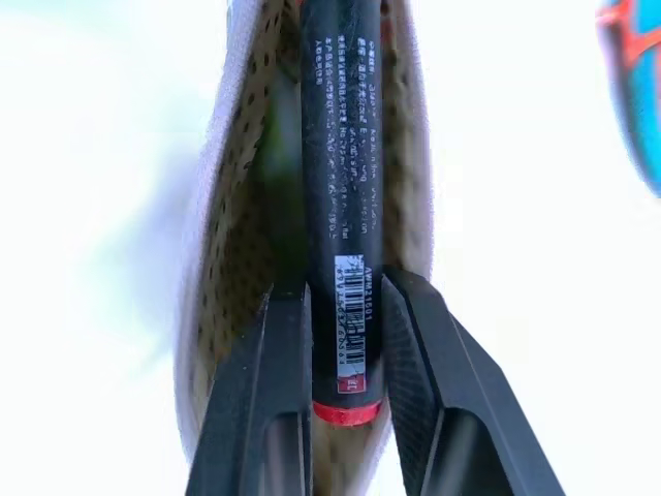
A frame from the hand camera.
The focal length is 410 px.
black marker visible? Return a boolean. true
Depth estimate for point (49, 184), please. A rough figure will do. 0.18 m
